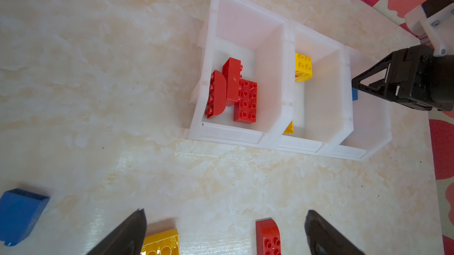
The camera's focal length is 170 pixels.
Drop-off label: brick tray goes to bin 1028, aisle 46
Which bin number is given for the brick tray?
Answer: The brick tray goes to bin 1028.
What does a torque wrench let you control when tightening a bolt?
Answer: How much turning force is applied
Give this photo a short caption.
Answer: Sorting toy bricks by colour
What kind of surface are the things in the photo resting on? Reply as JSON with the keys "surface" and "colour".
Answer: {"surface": "smooth tabletop with a marbled look", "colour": "beige"}
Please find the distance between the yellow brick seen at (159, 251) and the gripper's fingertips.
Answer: about 0.162 meters
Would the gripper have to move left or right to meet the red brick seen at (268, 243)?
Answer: right
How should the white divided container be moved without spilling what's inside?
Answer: Keep it level and move it slowly
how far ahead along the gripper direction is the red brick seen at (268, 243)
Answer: about 0.091 meters
